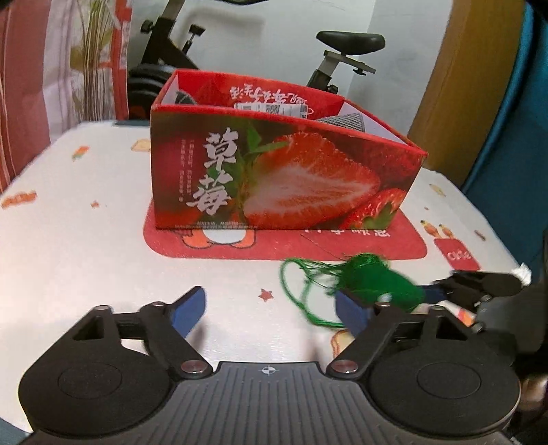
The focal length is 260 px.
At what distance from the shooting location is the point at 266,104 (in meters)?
0.396

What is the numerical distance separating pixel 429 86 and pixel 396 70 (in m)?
0.226

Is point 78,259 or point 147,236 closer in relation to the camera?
point 78,259

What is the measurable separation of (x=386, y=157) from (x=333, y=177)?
68mm

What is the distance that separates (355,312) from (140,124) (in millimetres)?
528

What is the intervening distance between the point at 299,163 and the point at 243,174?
0.053 metres

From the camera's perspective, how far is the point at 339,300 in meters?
0.129

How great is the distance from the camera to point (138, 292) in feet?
0.630

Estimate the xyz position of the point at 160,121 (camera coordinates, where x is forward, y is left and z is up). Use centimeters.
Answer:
(17.6, 8.6, 8.6)

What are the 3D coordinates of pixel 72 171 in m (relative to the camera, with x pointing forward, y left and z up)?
(0.287, 0.291, 0.088)

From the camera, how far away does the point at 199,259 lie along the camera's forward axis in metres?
0.236

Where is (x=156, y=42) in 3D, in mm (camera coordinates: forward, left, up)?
(618, 375, 625)

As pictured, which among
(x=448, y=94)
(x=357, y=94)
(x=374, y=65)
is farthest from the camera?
(x=357, y=94)

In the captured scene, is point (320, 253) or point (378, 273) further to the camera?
point (320, 253)

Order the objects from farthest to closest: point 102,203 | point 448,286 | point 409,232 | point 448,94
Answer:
point 448,94, point 409,232, point 102,203, point 448,286

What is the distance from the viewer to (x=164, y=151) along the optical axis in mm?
194

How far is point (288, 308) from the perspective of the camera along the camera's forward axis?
0.714 feet

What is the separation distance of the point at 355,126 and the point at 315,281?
239 mm

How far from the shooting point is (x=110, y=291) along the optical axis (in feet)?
0.603

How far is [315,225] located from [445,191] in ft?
1.613

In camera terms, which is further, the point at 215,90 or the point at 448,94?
the point at 448,94

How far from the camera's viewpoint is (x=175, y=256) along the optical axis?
0.232 metres

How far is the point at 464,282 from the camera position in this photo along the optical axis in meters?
0.186
